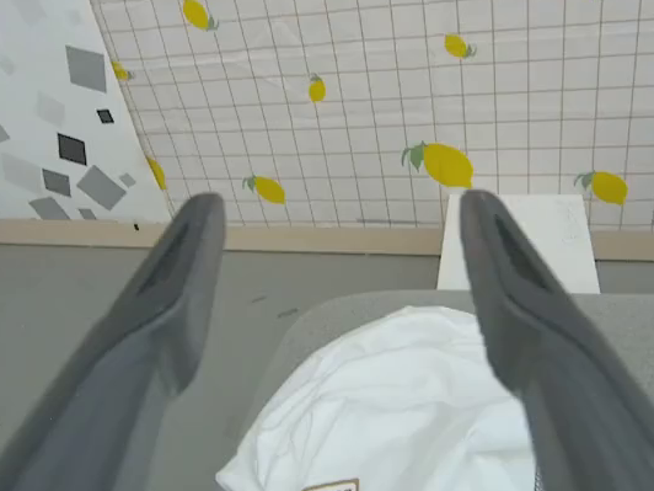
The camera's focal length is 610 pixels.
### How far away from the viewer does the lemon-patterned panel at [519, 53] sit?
About 33.7 inches

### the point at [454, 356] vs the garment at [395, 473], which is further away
The point at [454, 356]

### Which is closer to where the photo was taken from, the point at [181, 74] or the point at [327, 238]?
The point at [181, 74]

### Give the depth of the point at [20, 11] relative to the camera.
About 38.8 inches

